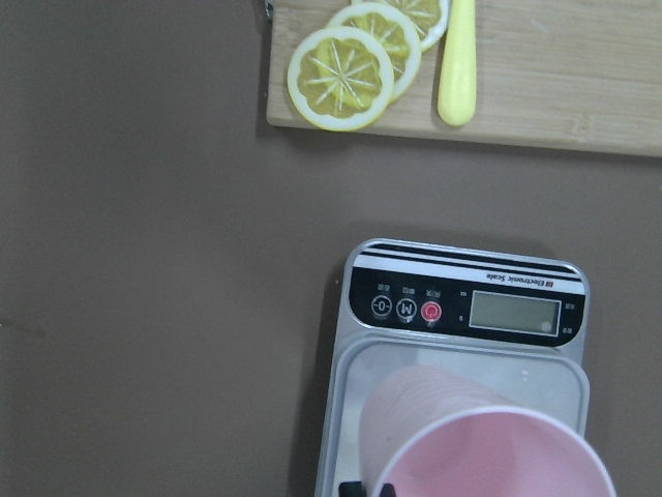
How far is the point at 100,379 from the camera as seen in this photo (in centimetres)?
27.1

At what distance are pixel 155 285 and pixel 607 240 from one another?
0.884 ft

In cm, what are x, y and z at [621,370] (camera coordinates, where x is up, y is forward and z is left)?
(-7.3, 29.6, -17.9)

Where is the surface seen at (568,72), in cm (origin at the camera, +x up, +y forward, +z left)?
(10.1, 27.2, -13.4)

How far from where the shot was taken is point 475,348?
0.822 feet

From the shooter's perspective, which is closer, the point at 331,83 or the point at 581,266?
the point at 331,83

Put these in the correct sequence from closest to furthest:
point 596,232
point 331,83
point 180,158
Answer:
point 331,83 → point 180,158 → point 596,232

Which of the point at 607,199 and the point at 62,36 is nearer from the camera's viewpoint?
the point at 62,36

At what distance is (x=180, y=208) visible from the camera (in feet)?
0.893

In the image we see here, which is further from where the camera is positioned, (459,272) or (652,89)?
(652,89)

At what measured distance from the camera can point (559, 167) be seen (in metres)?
0.288

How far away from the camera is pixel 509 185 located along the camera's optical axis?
285 mm

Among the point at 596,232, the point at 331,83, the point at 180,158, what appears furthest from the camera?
the point at 596,232

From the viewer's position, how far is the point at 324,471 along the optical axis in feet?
0.804

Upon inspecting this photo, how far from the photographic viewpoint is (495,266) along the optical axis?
25.3cm

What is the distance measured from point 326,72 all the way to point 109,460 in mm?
246

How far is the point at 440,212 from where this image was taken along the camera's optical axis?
0.281 m

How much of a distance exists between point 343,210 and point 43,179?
0.168 m

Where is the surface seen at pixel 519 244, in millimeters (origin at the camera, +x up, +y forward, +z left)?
(4, 286, -112)

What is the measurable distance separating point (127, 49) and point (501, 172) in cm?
22.4

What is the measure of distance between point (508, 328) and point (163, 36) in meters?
0.247

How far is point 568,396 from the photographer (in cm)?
25.5

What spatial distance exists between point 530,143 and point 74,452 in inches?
12.39
